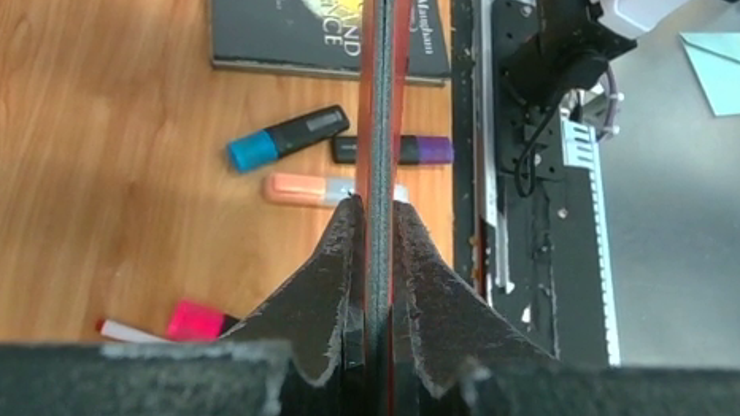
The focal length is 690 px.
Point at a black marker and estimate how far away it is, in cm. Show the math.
Location: (323, 124)
Edge pixels: (230, 160), (345, 113)
Size in the image = √((345 - 230)² + (160 - 113)²) = 124 px
True size ≈ 10.5 cm
Distance = focal length · true size / size in the image = 690 · 10.5 / 124 = 58.4 cm
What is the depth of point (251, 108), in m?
0.562
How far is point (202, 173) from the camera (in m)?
0.523
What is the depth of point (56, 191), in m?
0.476
